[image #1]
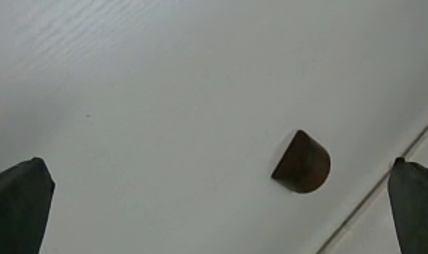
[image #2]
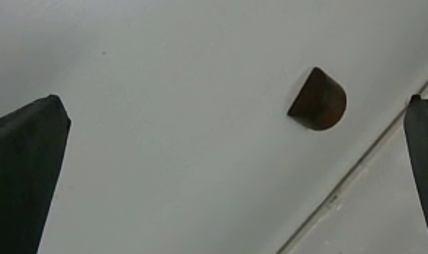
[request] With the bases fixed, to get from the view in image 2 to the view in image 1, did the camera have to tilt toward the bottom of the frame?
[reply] no
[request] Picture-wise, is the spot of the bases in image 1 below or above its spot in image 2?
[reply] below
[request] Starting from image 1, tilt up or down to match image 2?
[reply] down
